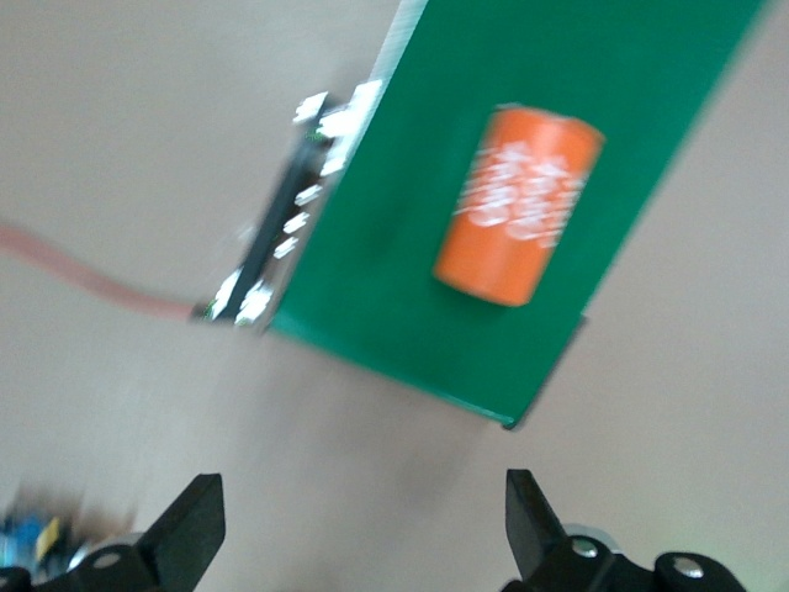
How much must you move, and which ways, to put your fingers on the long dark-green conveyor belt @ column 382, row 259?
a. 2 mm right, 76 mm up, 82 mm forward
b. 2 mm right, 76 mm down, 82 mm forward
a

